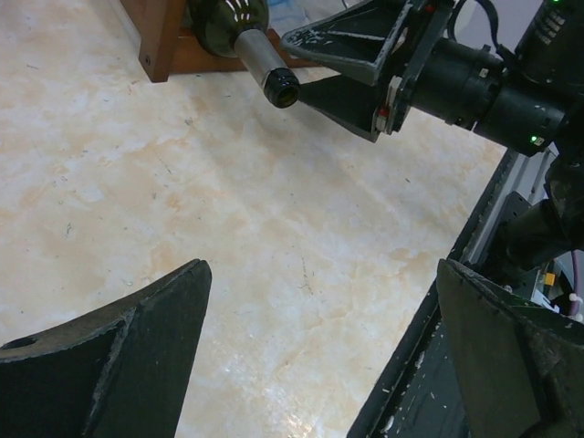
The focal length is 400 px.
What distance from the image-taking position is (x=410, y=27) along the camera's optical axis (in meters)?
0.27

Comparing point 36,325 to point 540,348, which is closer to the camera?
point 540,348

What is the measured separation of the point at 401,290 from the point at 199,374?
0.637 ft

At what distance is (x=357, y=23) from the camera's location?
0.28 metres

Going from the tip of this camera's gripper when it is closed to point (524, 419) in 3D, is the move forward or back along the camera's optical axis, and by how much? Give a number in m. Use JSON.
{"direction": "back", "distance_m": 0.067}

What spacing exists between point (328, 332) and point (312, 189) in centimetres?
13.7

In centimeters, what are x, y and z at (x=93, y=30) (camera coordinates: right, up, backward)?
(-17.6, 16.8, -36.3)

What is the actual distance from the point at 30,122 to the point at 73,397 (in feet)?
0.93

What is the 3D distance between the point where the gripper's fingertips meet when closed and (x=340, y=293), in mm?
187

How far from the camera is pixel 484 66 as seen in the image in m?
0.28

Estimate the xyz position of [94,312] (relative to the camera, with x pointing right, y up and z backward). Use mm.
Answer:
(-48, -23, -100)

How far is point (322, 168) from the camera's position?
15.62 inches

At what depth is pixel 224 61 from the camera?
0.40m

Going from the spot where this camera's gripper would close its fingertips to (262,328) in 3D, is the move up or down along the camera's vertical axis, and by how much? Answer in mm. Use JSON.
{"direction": "down", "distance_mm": 59}

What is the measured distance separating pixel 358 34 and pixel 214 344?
9.14 inches

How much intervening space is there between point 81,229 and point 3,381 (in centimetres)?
23.4

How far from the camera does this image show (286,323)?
0.29 m

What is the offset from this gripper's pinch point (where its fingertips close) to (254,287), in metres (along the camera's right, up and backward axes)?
(-0.039, -0.032, -0.150)

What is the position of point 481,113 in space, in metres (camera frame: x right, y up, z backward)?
(0.141, 0.078, -0.282)

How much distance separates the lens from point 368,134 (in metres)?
0.35

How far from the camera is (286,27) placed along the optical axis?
40.3 centimetres

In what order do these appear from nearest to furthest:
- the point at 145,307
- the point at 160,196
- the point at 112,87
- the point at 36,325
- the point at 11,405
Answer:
the point at 11,405 < the point at 145,307 < the point at 36,325 < the point at 160,196 < the point at 112,87

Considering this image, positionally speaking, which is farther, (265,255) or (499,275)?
(499,275)

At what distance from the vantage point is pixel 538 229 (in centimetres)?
40.2

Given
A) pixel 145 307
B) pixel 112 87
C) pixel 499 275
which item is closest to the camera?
pixel 145 307

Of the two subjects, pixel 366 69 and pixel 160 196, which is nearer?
pixel 366 69

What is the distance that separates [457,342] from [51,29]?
392mm
